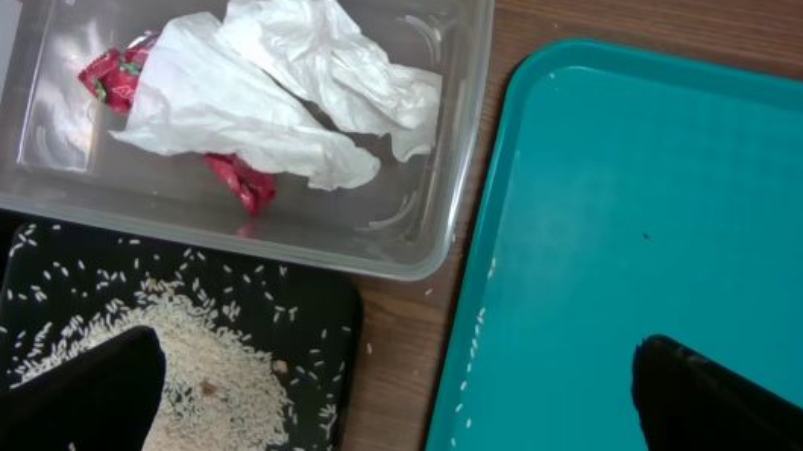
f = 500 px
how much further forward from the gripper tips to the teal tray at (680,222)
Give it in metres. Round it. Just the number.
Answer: 0.21
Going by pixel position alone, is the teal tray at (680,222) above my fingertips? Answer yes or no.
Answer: yes
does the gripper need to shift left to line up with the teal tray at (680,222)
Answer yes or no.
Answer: no
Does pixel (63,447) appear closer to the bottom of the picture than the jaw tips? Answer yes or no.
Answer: yes
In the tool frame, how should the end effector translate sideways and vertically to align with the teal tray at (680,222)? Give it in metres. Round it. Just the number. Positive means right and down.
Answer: 0.19, 0.10
